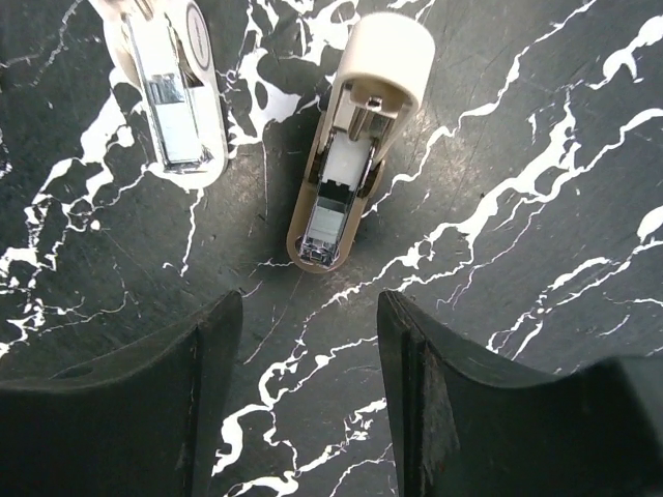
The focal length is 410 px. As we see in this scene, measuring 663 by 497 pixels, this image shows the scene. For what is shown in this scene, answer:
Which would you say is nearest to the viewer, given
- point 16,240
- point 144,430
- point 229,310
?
point 144,430

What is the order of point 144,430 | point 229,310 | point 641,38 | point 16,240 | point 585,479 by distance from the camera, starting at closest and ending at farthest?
point 585,479 < point 144,430 < point 229,310 < point 641,38 < point 16,240

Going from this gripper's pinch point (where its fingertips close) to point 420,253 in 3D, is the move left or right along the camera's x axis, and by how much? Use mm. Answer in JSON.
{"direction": "right", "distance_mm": 47}

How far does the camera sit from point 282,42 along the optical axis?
0.503 ft

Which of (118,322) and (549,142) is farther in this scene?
(118,322)

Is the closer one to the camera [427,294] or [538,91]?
[538,91]

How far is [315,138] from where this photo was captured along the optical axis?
16.2 cm

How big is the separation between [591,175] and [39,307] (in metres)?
0.26

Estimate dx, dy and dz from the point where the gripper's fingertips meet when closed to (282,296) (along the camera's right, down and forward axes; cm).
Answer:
(-1.5, 0.4, 4.3)

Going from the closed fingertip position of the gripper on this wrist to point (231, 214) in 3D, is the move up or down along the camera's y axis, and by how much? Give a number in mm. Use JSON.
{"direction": "up", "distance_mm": 33}

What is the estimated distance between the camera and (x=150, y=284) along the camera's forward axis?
0.19m

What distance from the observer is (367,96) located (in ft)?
0.32

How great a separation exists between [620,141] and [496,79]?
5.8 centimetres

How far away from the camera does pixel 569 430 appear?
1.69 inches

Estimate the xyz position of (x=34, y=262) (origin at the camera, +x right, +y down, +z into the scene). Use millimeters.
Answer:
(-139, 5, 188)

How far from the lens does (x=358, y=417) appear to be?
21.8 cm

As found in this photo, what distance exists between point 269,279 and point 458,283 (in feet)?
0.29

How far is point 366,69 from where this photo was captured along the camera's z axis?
90 millimetres

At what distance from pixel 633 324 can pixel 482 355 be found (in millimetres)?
159

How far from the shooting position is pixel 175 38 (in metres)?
0.13

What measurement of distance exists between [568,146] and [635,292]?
80 mm

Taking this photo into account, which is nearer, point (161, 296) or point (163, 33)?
point (163, 33)

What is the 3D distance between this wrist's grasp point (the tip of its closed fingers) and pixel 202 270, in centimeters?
6.5

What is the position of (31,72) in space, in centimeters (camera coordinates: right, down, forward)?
(-11.8, -7.0, 15.8)

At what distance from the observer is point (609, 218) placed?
176 millimetres

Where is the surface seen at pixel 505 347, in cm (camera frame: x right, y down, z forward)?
(8.5, 4.7, 20.1)

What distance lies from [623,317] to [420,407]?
158mm
